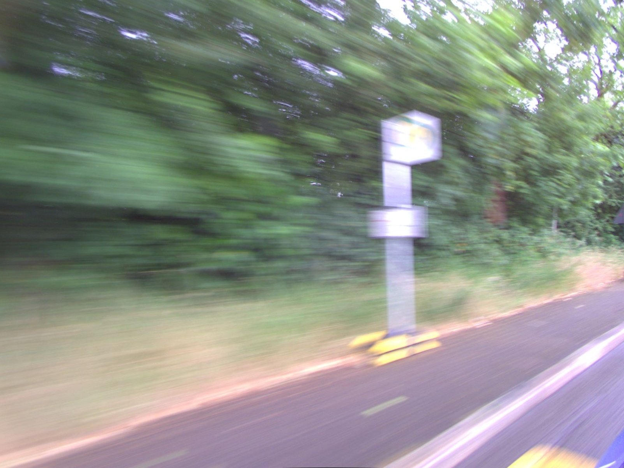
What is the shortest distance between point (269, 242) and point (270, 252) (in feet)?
0.57

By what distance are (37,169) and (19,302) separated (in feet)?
3.97

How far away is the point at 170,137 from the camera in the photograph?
4.05 m

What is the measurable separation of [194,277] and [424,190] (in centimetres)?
458

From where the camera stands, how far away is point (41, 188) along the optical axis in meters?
3.41

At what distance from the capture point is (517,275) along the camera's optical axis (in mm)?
7789

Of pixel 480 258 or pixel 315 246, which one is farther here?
pixel 480 258

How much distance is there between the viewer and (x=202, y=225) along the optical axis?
531 centimetres

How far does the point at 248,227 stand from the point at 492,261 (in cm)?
670

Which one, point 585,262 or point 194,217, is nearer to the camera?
point 194,217

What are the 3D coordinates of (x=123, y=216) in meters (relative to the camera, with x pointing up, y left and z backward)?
(0.24, 2.63, -5.55)

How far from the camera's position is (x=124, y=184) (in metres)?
3.00

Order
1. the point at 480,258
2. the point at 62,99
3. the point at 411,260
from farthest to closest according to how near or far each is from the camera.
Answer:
the point at 480,258 → the point at 411,260 → the point at 62,99

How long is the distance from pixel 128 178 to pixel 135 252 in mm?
2259

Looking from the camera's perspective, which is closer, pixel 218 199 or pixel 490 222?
pixel 218 199

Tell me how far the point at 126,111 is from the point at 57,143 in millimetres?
698

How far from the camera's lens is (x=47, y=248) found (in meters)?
4.30

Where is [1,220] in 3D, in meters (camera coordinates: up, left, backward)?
(0.13, 3.18, -4.14)

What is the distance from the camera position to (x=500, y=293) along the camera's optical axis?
7632 mm

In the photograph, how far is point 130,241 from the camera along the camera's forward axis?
16.4 ft

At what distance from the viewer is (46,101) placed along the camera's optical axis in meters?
3.50

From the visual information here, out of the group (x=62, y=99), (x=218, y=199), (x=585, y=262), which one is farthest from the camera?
(x=585, y=262)

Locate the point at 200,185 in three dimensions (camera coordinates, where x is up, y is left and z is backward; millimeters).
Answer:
(600, 1410, -4996)
